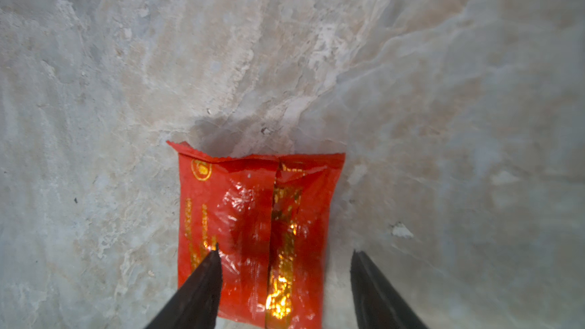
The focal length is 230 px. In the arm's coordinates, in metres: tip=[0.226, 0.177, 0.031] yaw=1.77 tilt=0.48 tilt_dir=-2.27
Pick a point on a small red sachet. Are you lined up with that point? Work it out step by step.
Small red sachet: at (255, 201)
Where the gripper would land: (286, 260)
Offset right in the image ~ -0.012 m
Offset up in the image ~ 0.025 m
Image right, in the arm's axes = (cos(yaw), sin(yaw)) = (cos(1.77), sin(1.77)) = (-0.198, 0.980)
Image up, in the arm's axes = (-sin(yaw), cos(yaw)) = (-0.980, -0.198)
Move = offset right * image right + offset up * image up = -0.012 * (-0.198, 0.980) + 0.025 * (-0.980, -0.198) = (-0.022, -0.017) m
Goal = tip + move = (0.226, 0.177) + (-0.022, -0.017) = (0.204, 0.160) m
Distance to move = sqrt((-0.022)**2 + (-0.017)**2) = 0.028 m
Lined up (within 0.02 m)? 0.028 >= 0.02, so no
